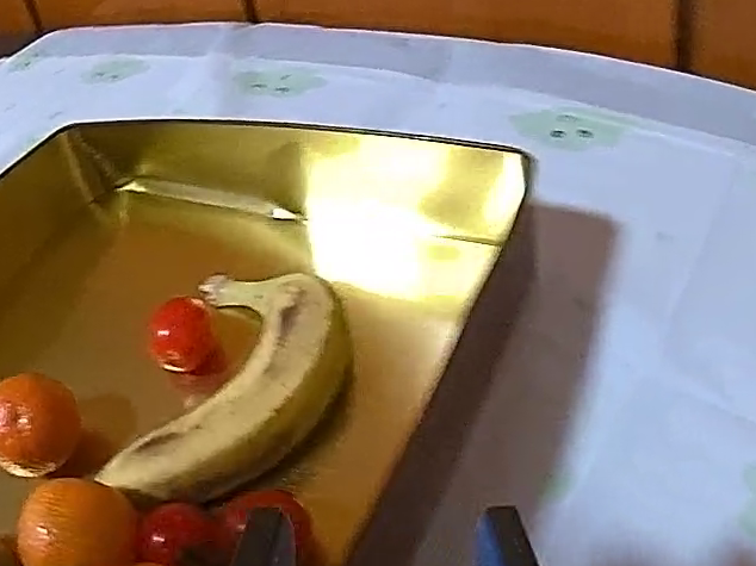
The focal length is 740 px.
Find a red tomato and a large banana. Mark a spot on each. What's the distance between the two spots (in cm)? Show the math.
Red tomato: pixel (183, 341), depth ≈ 27.8 cm
Large banana: pixel (276, 400), depth ≈ 24.0 cm
Difference across the image ≈ 4.6 cm
Depth difference = 27.8 − 24.0 = 3.8 cm
Straight-line distance = √(difference across the image² + depth difference²) = √(4.6² + 3.8²) = 6.0 cm
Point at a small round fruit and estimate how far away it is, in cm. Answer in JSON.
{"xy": [76, 529], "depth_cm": 20.3}
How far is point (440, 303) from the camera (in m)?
0.30
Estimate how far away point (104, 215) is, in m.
0.40
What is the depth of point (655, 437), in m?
0.25
